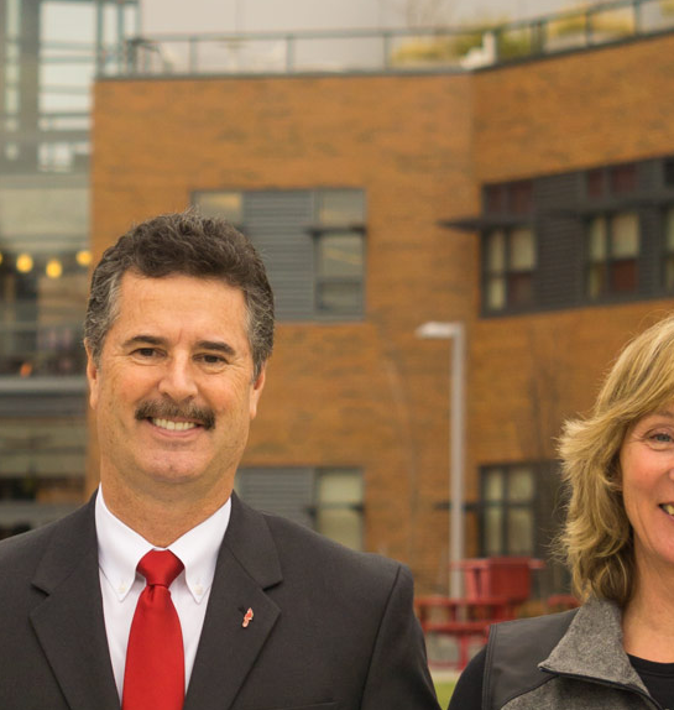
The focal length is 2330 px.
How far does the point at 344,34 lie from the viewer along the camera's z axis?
44.5 meters

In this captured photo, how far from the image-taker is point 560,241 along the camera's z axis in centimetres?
4329

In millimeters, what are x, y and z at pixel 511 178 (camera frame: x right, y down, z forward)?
(3292, -3334, 44326)

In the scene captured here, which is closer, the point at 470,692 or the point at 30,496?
the point at 470,692

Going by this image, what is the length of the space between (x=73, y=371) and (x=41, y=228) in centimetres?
315

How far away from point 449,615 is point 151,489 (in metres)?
31.7

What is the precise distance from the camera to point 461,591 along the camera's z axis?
39.0 meters

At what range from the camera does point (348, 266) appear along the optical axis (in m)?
44.9

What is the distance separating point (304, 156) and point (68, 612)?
40397 mm

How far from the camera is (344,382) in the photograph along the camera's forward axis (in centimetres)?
4444

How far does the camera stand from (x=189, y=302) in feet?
14.4

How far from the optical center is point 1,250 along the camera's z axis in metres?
48.8

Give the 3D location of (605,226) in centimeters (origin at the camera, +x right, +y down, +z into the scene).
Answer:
(487, -233, 4279)

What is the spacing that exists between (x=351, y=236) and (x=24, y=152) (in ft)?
26.7

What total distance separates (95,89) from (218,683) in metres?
41.7

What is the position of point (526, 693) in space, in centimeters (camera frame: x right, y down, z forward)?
(34, 62, 430)

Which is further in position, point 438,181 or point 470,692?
point 438,181

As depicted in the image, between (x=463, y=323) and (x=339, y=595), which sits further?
(x=463, y=323)

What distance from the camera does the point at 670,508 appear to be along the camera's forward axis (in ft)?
14.0

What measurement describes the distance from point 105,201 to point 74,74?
454 centimetres

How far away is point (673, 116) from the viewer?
4120 centimetres
